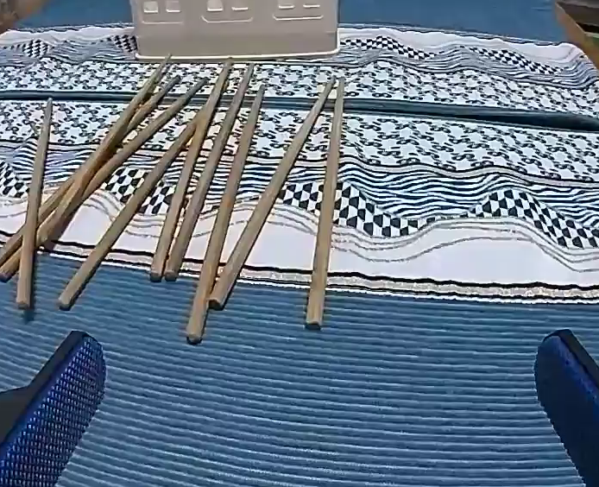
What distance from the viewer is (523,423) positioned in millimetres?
206

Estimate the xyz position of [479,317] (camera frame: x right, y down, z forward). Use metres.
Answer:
(0.088, 0.038, 0.250)

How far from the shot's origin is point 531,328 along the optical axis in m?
0.242

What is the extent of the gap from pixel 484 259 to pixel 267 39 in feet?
0.924

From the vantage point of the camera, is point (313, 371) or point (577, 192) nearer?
point (313, 371)

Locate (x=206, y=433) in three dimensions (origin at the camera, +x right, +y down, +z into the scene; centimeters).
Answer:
(-3.9, 7.9, 21.0)

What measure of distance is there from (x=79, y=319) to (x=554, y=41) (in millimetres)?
515

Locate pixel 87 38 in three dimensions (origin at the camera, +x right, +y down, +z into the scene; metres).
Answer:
(-0.233, -0.218, 0.516)

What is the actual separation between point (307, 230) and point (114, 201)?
4.87 inches

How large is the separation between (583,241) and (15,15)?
78.4 cm

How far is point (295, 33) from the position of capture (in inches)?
17.36

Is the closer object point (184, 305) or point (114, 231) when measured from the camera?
point (184, 305)

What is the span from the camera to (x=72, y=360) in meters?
0.101

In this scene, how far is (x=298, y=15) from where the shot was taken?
0.429m

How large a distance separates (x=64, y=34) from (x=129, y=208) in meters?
0.352

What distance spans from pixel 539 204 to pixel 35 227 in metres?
0.307

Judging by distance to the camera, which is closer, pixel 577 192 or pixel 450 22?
pixel 577 192

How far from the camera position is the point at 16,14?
0.671m

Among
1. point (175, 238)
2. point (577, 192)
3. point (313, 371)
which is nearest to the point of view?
point (313, 371)

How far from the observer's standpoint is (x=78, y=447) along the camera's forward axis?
0.663ft

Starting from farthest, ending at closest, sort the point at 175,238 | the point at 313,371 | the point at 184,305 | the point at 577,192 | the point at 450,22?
the point at 450,22 > the point at 577,192 > the point at 175,238 > the point at 184,305 > the point at 313,371

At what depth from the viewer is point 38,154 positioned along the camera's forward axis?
1.142 feet

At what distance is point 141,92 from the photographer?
0.392 meters
